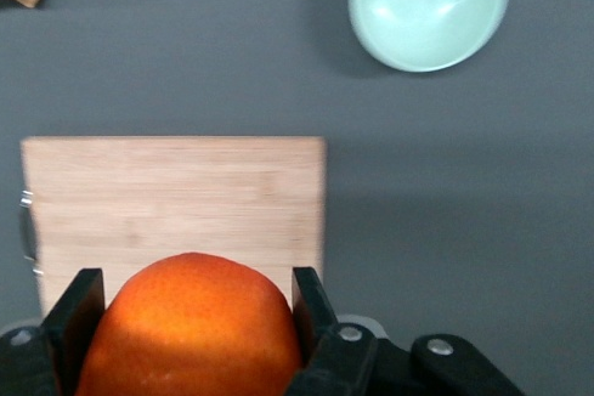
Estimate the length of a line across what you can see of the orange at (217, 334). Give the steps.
Physical span ≈ 5.6 cm
Endpoints: (95, 334), (297, 334)
Span in the image = 297 - 95 = 202 px
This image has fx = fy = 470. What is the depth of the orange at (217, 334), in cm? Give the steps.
Depth = focal length * physical span / span in the image = 470 * 5.6 / 202 = 13.0 cm
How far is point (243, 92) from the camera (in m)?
0.509
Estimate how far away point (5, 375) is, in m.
0.095
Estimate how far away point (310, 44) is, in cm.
49.3
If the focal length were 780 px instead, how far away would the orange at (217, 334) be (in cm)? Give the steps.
Depth = focal length * physical span / span in the image = 780 * 5.6 / 202 = 21.6 cm
